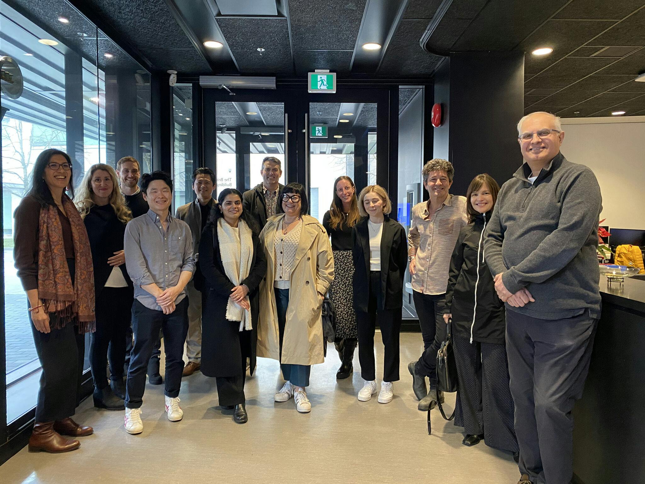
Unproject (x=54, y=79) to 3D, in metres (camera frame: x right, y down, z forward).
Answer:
(-1.87, -1.13, 3.07)

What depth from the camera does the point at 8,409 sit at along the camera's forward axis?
2.62 m

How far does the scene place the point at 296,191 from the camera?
316 centimetres

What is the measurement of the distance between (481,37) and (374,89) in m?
1.64

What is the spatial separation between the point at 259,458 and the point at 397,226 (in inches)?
71.4

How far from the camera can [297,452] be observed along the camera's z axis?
2582mm

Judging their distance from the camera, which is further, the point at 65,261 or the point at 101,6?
the point at 101,6

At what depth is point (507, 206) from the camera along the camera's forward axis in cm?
214

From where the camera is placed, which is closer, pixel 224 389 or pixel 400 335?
pixel 224 389

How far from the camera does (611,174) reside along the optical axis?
764 cm

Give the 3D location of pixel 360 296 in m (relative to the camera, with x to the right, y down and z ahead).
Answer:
(0.29, 0.41, 3.27)

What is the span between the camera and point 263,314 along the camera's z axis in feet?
10.4

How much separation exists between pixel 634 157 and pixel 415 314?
5.27 meters

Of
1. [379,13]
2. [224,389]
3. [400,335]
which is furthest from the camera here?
[400,335]

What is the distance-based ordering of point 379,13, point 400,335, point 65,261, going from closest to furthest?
point 65,261 < point 379,13 < point 400,335

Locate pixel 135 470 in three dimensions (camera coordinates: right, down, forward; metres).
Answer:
(-1.01, 1.24, 2.37)

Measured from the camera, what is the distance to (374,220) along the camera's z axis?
11.0 ft

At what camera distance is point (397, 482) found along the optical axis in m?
2.28

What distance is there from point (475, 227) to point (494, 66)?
2.53m

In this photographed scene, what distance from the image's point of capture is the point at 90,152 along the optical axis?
353 cm

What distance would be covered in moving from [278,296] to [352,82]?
3221 mm

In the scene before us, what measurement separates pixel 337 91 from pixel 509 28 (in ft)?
7.07

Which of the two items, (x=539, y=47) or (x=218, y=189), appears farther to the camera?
(x=218, y=189)
